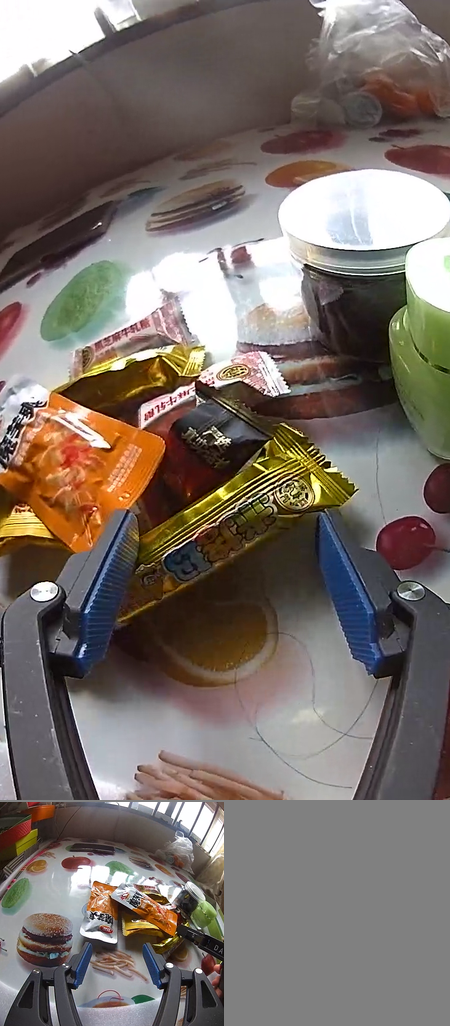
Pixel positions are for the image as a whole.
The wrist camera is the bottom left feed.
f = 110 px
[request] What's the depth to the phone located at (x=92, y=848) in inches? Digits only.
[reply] 12.9
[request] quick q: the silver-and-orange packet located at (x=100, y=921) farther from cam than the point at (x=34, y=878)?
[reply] No.
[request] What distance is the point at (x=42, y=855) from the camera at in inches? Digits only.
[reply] 10.3
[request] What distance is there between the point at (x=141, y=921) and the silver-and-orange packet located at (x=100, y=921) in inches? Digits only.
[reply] 2.4
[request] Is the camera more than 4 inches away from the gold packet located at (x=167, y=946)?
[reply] Yes.
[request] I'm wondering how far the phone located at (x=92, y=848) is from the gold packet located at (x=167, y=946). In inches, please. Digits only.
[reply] 14.8
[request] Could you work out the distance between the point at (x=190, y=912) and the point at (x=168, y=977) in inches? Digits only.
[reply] 9.5
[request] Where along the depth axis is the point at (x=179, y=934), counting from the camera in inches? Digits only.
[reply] 5.8
